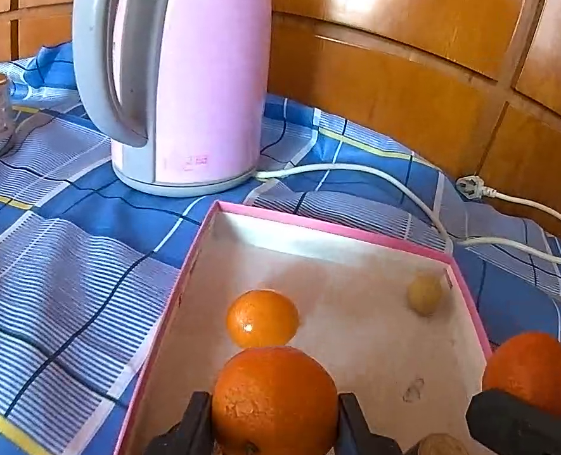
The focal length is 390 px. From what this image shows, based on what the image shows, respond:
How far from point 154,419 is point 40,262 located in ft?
0.50

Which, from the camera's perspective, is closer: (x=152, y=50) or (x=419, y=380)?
(x=419, y=380)

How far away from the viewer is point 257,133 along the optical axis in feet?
1.17

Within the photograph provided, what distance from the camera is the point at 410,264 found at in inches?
11.10

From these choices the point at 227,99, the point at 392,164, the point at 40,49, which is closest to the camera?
the point at 227,99

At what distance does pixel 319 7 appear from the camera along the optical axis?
42.6cm

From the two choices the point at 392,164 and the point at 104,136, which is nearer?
the point at 104,136

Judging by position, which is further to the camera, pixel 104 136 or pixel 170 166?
pixel 104 136

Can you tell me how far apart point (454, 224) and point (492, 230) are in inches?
2.08

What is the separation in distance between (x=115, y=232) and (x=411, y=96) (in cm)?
37.6

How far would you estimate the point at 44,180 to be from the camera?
0.33m

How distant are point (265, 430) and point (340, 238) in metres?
0.20

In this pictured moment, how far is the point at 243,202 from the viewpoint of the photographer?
318 mm

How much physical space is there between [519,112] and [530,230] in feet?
0.50

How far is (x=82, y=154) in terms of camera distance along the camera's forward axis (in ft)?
1.23

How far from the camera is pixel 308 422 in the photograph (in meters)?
0.10

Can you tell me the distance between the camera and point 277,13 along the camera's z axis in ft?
1.45

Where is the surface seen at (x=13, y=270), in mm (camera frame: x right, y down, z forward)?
(-186, 22, 226)

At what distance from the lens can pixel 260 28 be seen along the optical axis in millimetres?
294

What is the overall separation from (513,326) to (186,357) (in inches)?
10.49

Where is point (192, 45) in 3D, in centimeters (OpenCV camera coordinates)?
(-6.3, -13.7, 26.2)

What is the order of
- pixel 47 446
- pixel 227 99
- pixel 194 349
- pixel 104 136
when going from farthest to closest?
1. pixel 104 136
2. pixel 227 99
3. pixel 194 349
4. pixel 47 446

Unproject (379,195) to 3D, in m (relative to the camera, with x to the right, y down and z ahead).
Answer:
(0.097, -0.034, 0.376)
